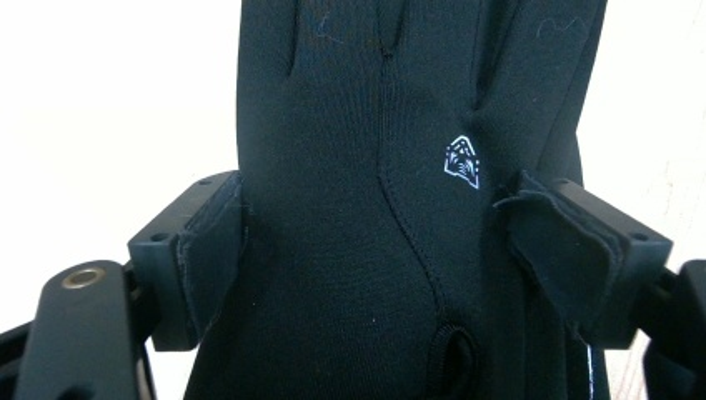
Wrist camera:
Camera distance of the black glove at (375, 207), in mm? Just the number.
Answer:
97
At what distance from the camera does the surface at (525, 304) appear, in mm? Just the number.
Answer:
100
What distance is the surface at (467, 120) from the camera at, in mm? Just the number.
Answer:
104
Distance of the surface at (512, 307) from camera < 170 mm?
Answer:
yes
